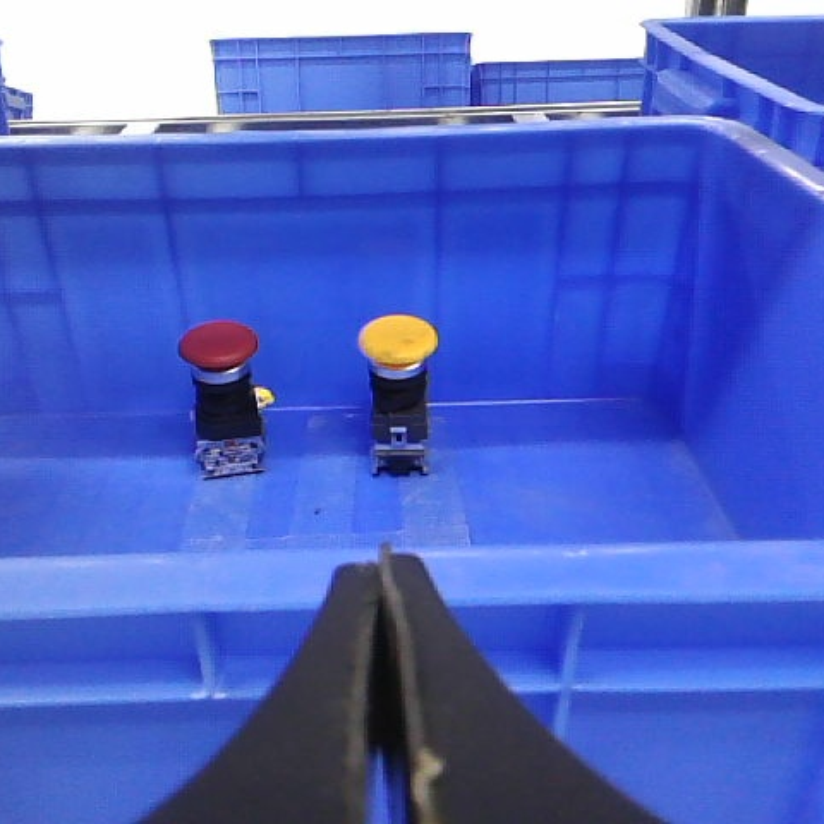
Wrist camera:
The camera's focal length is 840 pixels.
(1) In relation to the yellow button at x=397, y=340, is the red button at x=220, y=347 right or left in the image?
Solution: left
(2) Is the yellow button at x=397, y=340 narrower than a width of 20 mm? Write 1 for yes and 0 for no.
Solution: 0
